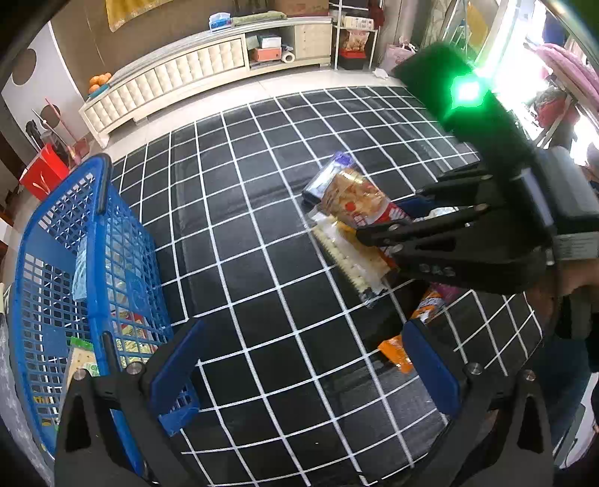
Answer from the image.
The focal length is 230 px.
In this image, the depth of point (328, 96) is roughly 35.8 cm.
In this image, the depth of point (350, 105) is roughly 34.7 cm.
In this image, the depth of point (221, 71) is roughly 102.9 cm.
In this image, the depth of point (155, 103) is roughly 98.3 cm.
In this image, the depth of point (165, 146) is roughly 30.9 cm.
